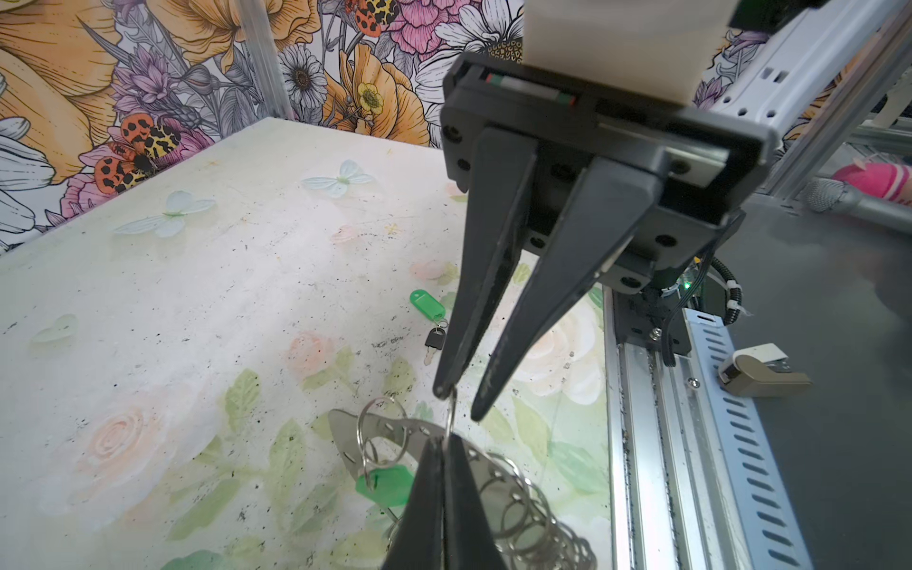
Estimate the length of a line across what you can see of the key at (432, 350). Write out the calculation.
Real size: about 4.1 cm
Edges: (428, 365), (439, 326)
Size in pixels = sqrt((439 - 428)^2 + (365 - 326)^2) = 41 px
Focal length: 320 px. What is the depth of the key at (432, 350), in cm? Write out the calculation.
Distance from the camera = focal length * real size / size in pixels = 320 * 4.1 / 41 = 32.0 cm
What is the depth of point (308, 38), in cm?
67.3
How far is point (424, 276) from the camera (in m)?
0.40
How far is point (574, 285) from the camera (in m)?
0.09
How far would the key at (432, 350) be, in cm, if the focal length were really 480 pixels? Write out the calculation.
Distance from the camera = focal length * real size / size in pixels = 480 * 4.1 / 41 = 48.0 cm
